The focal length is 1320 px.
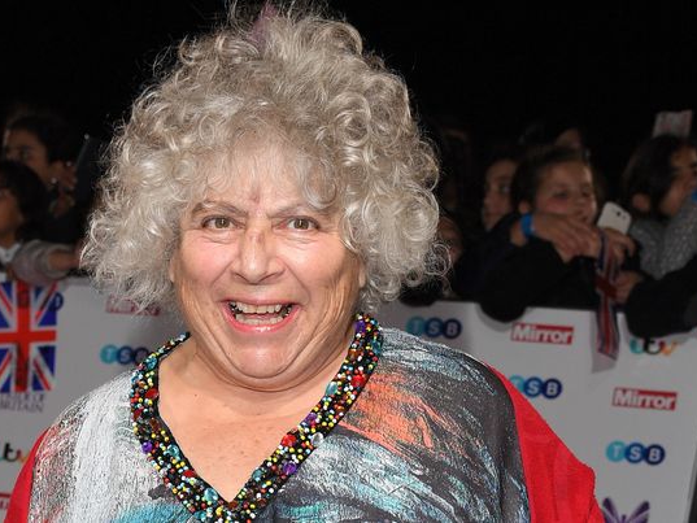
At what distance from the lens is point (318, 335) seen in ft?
7.72

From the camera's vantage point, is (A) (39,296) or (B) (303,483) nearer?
(B) (303,483)

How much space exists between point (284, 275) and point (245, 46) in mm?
460

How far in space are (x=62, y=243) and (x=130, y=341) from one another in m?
0.64

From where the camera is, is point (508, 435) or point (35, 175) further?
point (35, 175)

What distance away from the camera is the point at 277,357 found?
233 centimetres

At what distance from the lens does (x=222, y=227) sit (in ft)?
7.55

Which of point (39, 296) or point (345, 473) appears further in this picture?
point (39, 296)

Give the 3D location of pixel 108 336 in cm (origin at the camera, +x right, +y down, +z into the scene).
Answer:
(-87, 27, 476)

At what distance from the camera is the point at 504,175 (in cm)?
532

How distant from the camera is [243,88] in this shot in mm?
2337

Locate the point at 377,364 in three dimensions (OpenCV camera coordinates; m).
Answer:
(0.05, 0.19, 2.46)

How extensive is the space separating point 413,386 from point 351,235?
309 mm

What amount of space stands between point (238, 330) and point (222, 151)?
314mm

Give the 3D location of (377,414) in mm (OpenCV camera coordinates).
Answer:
(51, 275, 2378)

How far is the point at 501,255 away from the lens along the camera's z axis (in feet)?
14.7

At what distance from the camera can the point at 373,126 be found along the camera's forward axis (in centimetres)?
237

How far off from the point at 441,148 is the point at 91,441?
269cm

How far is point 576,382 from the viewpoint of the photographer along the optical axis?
4349 mm

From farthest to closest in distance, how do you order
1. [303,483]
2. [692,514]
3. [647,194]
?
1. [647,194]
2. [692,514]
3. [303,483]

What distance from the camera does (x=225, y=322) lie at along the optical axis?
2.33 metres

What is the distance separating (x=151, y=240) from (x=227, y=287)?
0.23 meters

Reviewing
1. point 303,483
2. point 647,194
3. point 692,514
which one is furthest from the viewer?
point 647,194
